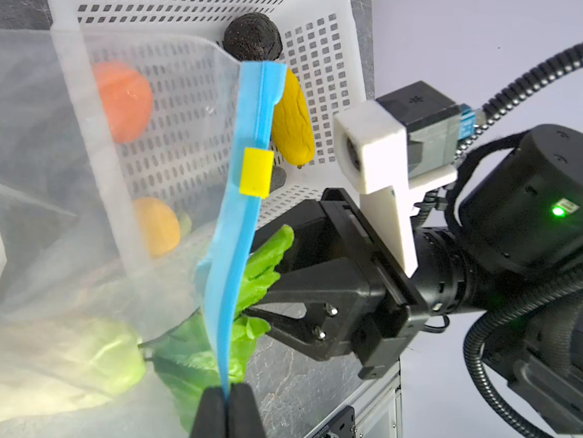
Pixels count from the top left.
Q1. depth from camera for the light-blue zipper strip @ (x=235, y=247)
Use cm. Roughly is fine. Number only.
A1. 9

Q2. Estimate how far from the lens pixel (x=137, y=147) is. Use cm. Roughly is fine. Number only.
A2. 30

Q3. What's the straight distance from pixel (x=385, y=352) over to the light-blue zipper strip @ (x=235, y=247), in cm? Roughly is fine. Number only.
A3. 15

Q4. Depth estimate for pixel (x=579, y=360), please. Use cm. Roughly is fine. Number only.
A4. 24

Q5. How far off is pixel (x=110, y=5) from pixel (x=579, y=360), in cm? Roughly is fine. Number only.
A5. 38

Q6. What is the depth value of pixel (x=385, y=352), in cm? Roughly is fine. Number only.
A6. 21

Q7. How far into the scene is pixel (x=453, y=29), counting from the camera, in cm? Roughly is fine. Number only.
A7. 70

